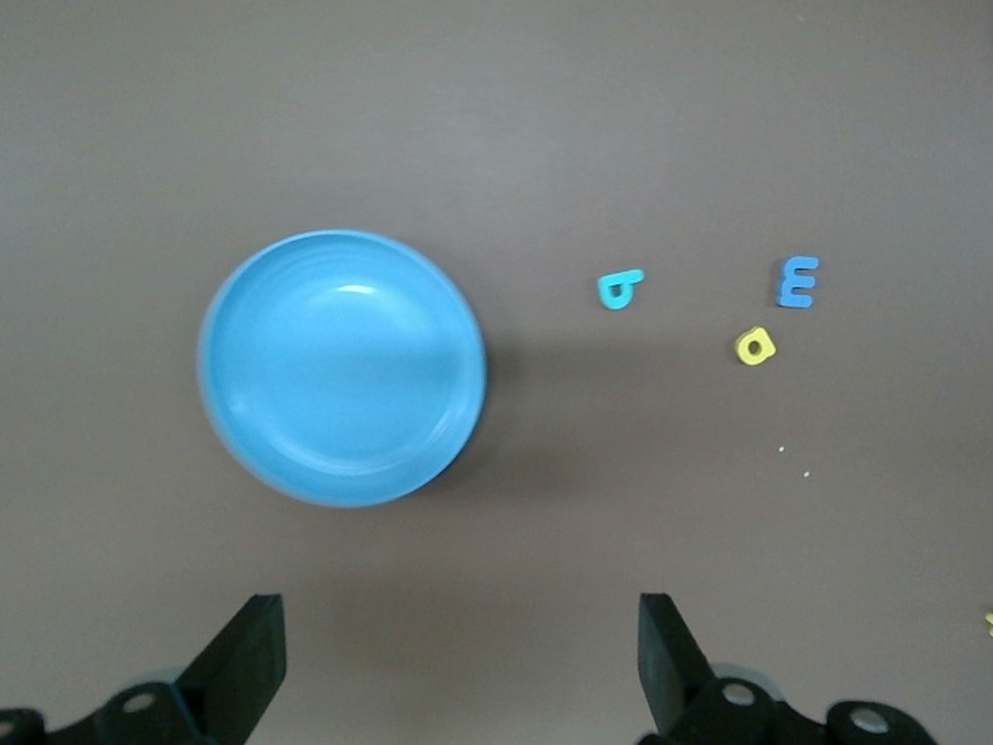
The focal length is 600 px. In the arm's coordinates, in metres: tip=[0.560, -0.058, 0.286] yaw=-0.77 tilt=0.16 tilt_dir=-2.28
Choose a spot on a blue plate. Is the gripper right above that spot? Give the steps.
Blue plate: pixel (343, 360)
Going straight down, the gripper lands at: (481, 372)
Offset right in the image ≈ -0.101 m
Offset up in the image ≈ 0.008 m
Image right, in the arm's axes = (cos(yaw), sin(yaw)) = (cos(-0.77), sin(-0.77)) = (0.718, -0.696)
Image up, in the arm's axes = (-sin(yaw), cos(yaw)) = (0.696, 0.718)
Move = offset right × image right + offset up × image up = -0.101 × (0.718, -0.696) + 0.008 × (0.696, 0.718) = (-0.067, 0.076) m
New position = tip + move = (0.560, -0.058) + (-0.067, 0.076) = (0.493, 0.018) m
Length of the move = √((-0.067)² + 0.076²) = 0.101 m
Lined up (within 0.02 m)? 0.101 ≥ 0.02, so no
